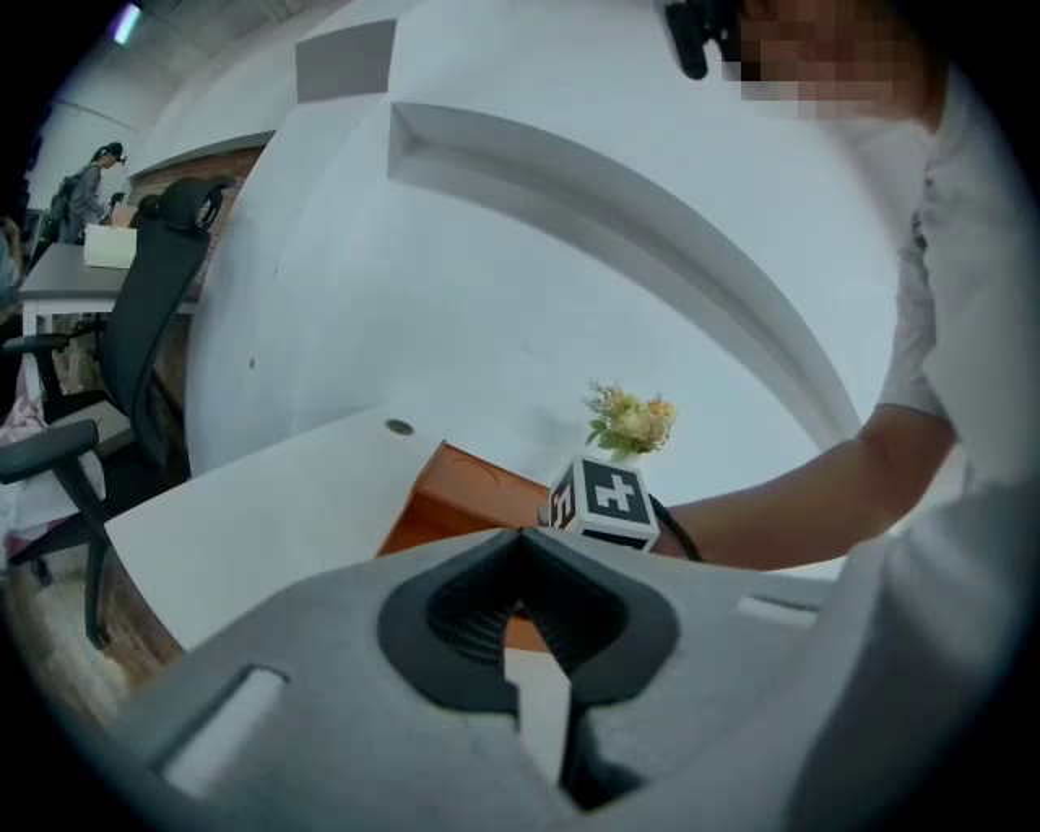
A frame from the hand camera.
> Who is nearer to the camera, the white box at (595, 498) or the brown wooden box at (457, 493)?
The white box.
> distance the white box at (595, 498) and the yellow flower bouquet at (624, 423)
12.6 inches.
